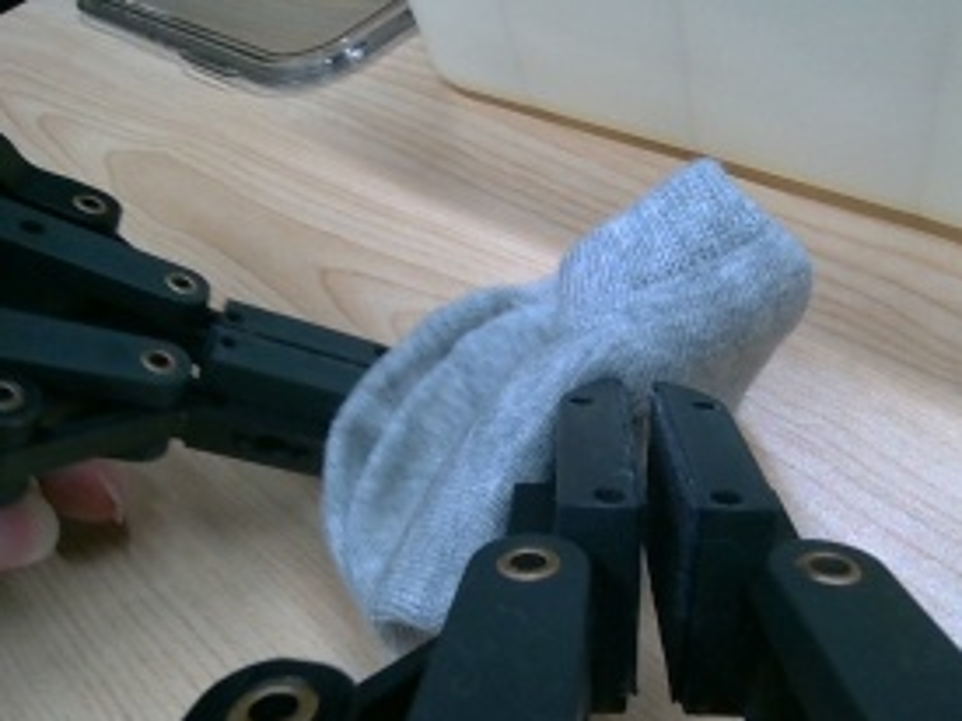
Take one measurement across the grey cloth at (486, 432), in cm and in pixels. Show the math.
Actual span ≈ 7.4 cm
Edges: (334, 549), (767, 217)
Apparent span = sqrt((767 - 334)^2 + (549 - 217)^2) = 546 px
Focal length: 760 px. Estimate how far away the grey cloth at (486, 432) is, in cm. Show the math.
Depth = focal length * actual span / apparent span = 760 * 7.4 / 546 = 10.3 cm
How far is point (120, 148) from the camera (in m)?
0.263
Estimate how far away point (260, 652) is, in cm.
13.7
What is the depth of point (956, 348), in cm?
14.8
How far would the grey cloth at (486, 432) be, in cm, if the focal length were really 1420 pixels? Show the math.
Depth = focal length * actual span / apparent span = 1420 * 7.4 / 546 = 19.2 cm
